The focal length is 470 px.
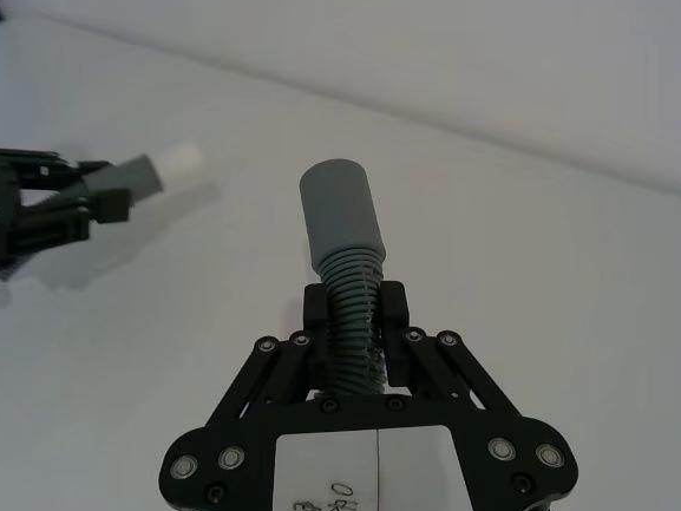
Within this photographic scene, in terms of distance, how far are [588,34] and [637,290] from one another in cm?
19.3

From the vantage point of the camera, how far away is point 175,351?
26.6 cm

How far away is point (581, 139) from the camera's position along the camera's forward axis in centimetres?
39.6

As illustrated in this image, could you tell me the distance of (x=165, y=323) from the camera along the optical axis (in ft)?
0.908

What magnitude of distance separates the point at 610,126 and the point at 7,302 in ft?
1.503

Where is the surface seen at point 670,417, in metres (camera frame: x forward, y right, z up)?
(0.257, 0.181, -0.089)

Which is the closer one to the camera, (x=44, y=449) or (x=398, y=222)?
(x=44, y=449)

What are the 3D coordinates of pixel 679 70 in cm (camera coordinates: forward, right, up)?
(33.5, 24.3, 13.3)

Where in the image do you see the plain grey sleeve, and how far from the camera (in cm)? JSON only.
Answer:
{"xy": [341, 213], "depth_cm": 18.6}

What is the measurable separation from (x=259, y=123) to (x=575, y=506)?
0.361 m

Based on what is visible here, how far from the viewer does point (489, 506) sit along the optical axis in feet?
0.324

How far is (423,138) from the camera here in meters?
0.411

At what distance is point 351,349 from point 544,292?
0.625ft

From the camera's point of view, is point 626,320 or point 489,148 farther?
point 489,148

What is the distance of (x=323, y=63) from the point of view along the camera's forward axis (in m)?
0.459

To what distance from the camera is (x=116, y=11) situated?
0.514 meters

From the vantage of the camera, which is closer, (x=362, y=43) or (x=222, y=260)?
(x=222, y=260)

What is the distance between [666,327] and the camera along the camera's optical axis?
11.47 inches
